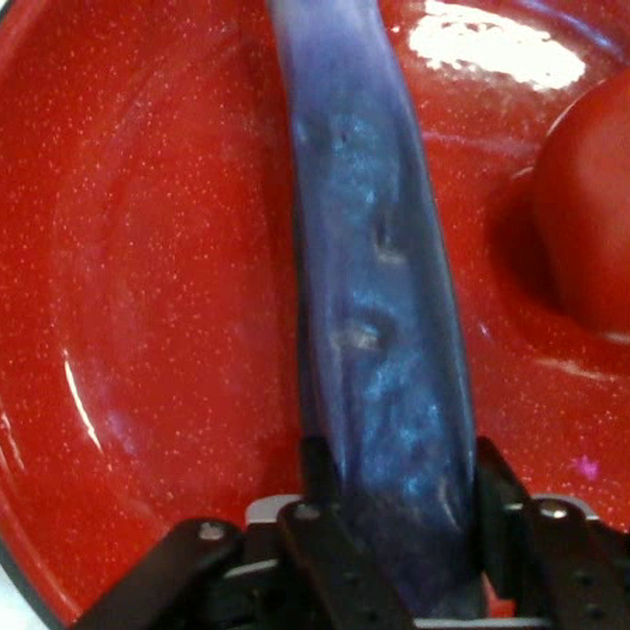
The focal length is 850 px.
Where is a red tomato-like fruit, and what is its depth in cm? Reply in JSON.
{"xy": [622, 212], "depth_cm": 19.4}
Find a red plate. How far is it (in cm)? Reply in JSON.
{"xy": [130, 354], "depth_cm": 23.2}
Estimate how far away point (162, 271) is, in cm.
23.6
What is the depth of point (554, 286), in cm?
23.8
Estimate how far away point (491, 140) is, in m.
0.245
